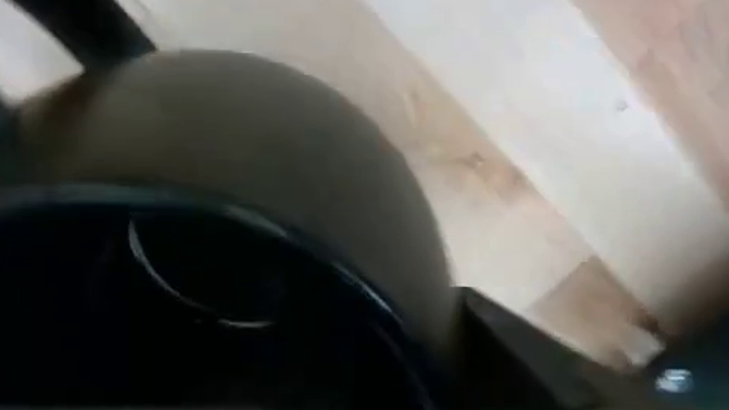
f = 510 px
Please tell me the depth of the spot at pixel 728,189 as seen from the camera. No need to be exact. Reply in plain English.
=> The distance between the lens and the spot at pixel 728,189 is 15 cm.
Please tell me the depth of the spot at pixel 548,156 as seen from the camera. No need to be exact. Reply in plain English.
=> The distance between the lens and the spot at pixel 548,156 is 14 cm.
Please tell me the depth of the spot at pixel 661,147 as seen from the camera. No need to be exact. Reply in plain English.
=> The distance between the lens and the spot at pixel 661,147 is 14 cm.
